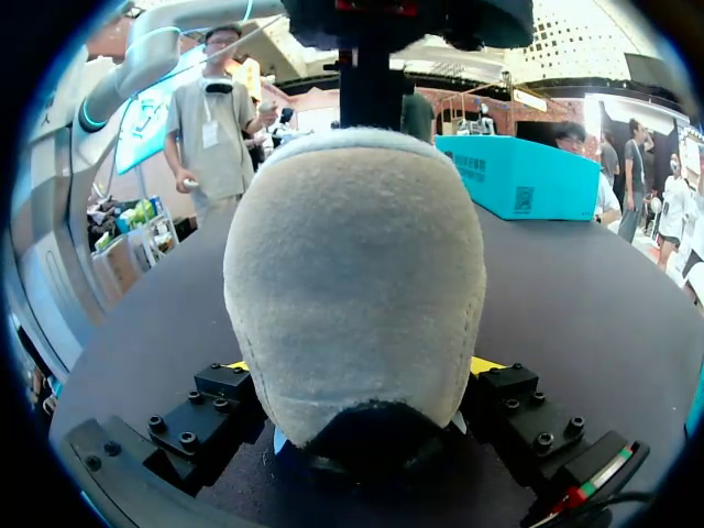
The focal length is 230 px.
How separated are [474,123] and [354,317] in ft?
17.981

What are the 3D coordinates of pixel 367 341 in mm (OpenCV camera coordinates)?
(0, 16, 49)

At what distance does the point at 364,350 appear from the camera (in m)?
0.049

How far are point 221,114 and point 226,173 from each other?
301mm

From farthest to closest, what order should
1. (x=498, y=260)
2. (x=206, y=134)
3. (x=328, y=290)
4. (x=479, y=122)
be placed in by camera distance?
(x=479, y=122)
(x=206, y=134)
(x=498, y=260)
(x=328, y=290)

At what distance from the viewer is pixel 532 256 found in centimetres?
22.8

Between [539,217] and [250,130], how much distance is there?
1235mm

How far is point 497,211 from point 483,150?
12.1cm

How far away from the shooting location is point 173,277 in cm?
25.7

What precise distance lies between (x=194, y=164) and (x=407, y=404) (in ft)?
3.658

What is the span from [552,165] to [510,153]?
10.1cm

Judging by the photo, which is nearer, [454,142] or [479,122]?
[454,142]

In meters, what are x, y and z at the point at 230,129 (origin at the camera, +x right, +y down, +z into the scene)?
(-0.633, -0.656, 0.788)

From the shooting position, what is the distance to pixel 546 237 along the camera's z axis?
0.892ft

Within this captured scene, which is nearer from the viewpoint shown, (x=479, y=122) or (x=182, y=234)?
(x=182, y=234)

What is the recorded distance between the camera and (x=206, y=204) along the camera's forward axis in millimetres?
800

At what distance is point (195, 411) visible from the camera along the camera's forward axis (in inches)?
1.92

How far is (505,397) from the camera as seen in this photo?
0.060 meters

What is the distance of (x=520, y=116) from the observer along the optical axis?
4076 millimetres

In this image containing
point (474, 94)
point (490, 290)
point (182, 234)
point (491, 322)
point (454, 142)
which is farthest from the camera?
point (474, 94)

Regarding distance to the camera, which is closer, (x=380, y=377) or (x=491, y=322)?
(x=380, y=377)

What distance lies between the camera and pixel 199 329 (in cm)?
16.6

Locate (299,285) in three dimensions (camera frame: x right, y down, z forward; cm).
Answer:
(-1.5, 0.3, 4.9)
